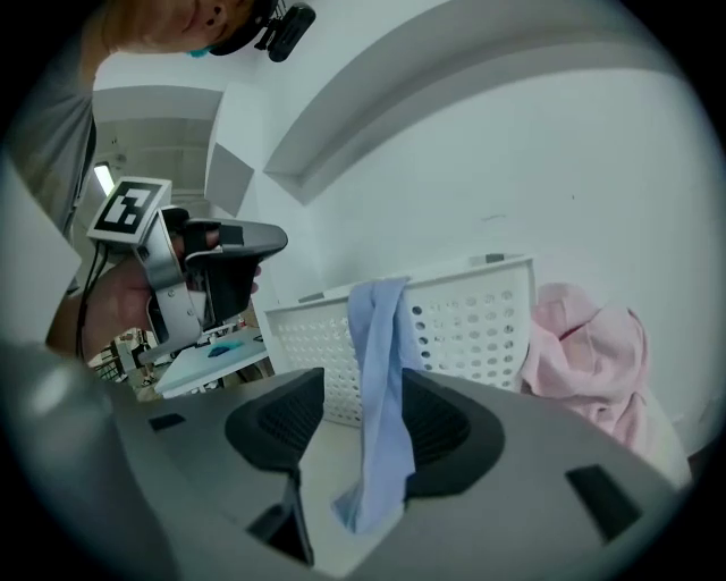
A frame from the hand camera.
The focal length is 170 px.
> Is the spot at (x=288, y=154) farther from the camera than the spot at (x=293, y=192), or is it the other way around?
spot at (x=293, y=192)
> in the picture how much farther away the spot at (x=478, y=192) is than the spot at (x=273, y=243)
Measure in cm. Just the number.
11.7
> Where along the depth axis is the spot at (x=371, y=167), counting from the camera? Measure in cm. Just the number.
42.5
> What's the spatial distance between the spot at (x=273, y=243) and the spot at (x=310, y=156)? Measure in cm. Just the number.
57.6
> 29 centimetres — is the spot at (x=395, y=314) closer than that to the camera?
yes
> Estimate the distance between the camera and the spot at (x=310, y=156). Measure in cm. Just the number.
52.9
